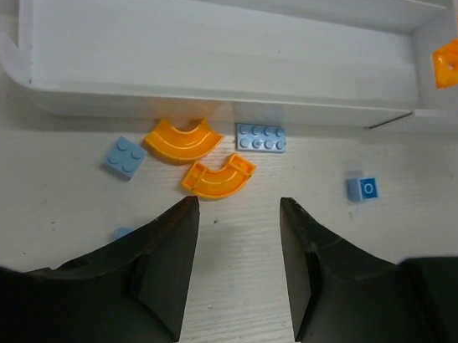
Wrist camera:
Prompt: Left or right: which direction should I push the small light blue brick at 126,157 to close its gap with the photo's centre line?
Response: right

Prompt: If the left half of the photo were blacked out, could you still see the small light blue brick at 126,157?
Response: no

